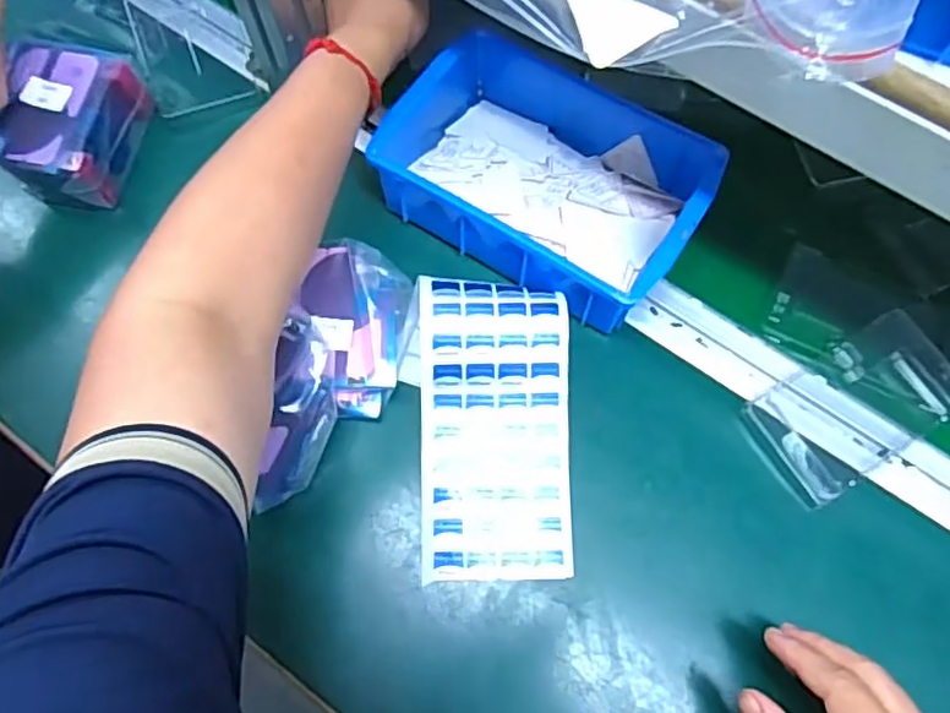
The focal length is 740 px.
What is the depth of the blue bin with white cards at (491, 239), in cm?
49.7
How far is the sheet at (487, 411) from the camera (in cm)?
45.2
